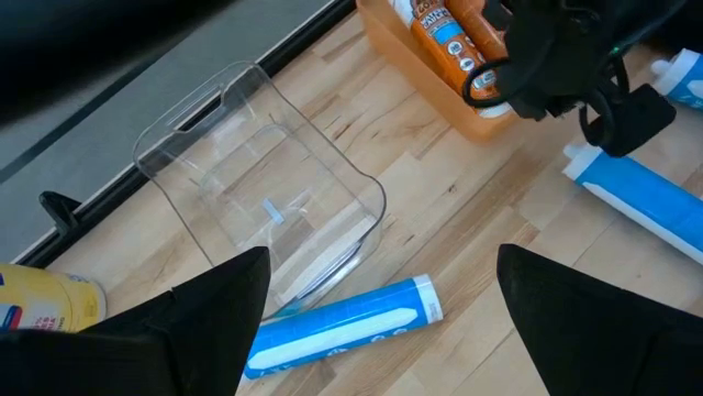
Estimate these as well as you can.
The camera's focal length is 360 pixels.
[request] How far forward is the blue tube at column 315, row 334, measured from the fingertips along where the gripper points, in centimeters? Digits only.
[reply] 18.0
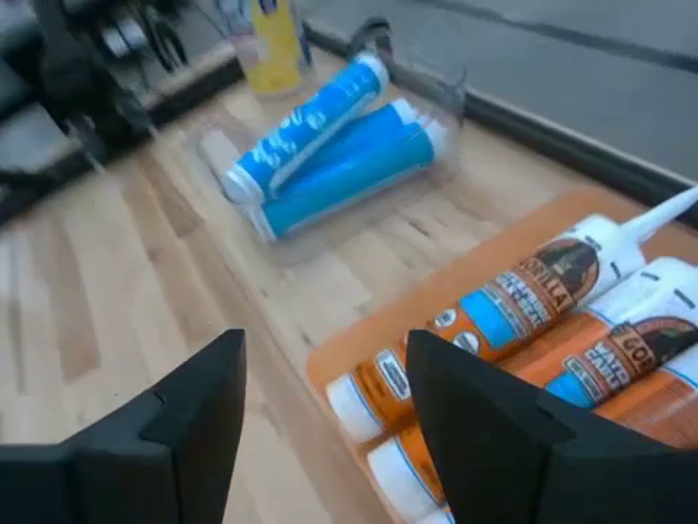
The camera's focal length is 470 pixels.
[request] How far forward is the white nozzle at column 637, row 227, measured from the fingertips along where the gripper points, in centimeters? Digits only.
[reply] 19.3
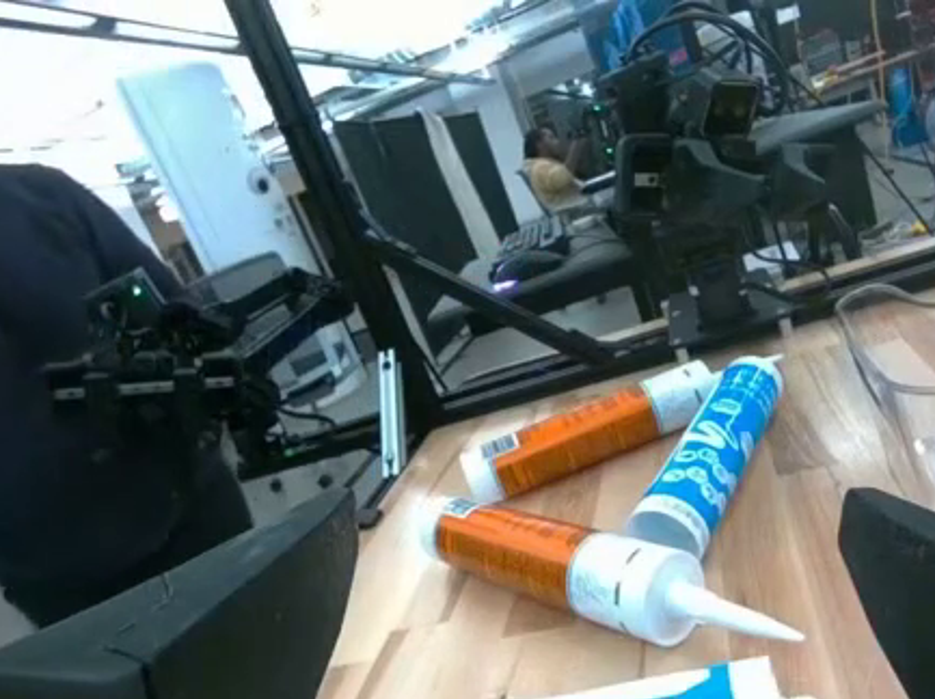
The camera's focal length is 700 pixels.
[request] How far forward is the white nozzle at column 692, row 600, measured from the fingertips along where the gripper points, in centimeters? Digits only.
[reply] 18.9
